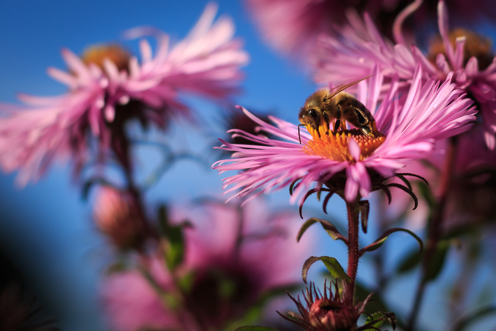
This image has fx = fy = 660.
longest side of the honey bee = 1.2 cm.
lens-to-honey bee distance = 11.3 cm.
